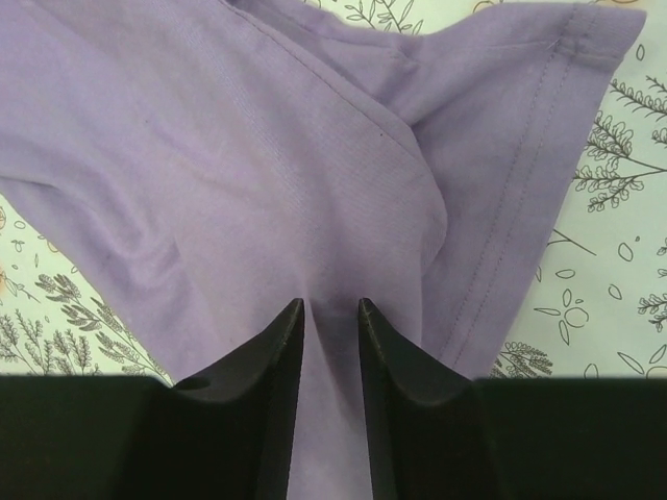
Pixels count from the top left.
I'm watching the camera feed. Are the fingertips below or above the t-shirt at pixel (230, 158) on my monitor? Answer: Below
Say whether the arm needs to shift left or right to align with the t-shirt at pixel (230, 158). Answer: Left
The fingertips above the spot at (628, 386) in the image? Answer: Yes
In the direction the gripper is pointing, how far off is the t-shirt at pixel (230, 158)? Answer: Approx. 6.0 centimeters
